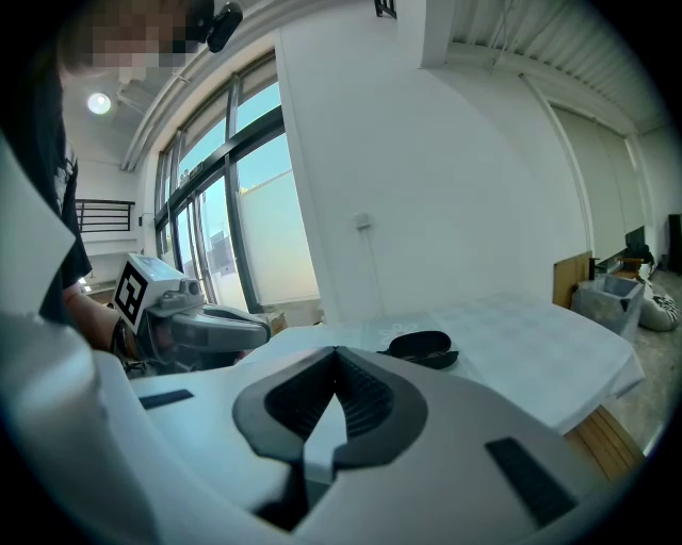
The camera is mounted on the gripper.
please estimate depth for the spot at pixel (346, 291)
It's 100.5 cm away.

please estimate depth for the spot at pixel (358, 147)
It's 87.5 cm away.

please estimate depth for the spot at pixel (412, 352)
It's 38.7 cm away.

